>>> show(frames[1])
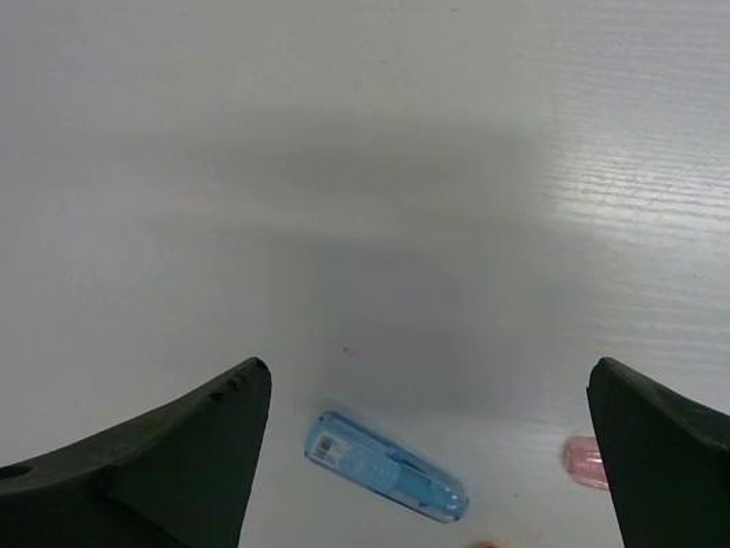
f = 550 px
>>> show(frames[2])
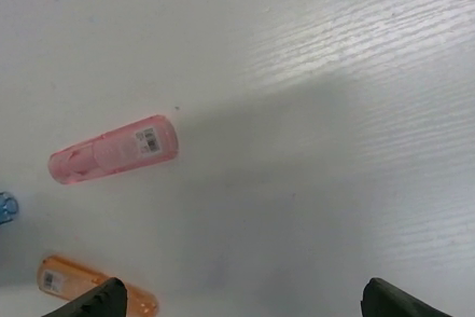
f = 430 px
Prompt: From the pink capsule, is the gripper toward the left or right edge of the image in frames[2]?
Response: Right.

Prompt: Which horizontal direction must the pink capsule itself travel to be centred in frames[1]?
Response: Left.

